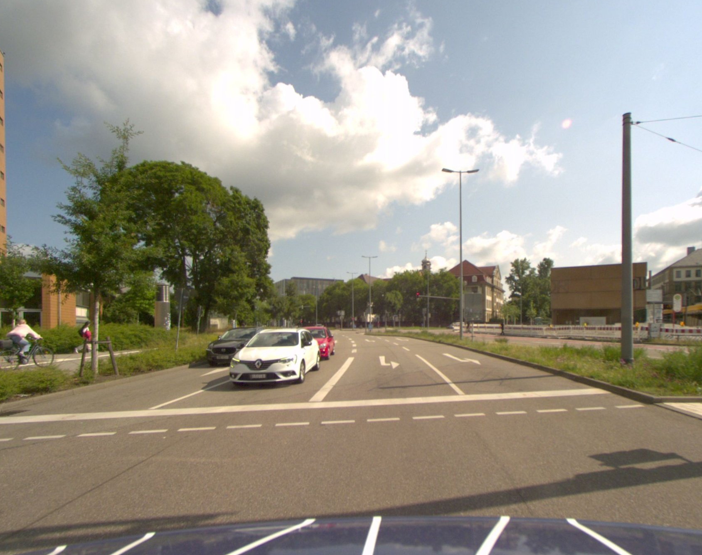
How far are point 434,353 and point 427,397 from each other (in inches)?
427

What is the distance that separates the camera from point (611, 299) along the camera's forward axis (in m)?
38.3

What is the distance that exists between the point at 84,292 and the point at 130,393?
3315 mm

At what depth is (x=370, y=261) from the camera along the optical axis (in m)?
61.6

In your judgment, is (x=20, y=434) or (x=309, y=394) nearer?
(x=20, y=434)

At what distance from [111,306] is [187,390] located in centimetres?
3846

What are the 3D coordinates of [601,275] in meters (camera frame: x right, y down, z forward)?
(27.01, -0.15, 39.10)

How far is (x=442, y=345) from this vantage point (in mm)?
24721

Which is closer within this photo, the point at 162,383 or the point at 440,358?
the point at 162,383

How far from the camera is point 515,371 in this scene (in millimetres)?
11189

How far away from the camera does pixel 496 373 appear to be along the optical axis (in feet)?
35.7

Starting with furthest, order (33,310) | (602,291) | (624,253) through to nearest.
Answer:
(602,291) > (33,310) > (624,253)

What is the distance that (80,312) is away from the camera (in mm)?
34666

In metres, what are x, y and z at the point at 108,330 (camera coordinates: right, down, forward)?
(-13.84, 3.19, 22.62)

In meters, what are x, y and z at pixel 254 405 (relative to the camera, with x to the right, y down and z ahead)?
(-2.05, 2.75, 7.97)

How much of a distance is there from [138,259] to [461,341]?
1858cm

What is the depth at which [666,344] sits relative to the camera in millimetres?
20712

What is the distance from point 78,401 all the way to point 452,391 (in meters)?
8.85

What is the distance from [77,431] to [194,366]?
9472mm

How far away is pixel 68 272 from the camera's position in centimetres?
1101

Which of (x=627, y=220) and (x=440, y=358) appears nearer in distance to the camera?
(x=627, y=220)

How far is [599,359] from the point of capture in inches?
437

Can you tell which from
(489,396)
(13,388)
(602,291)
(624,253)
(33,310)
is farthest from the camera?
(602,291)
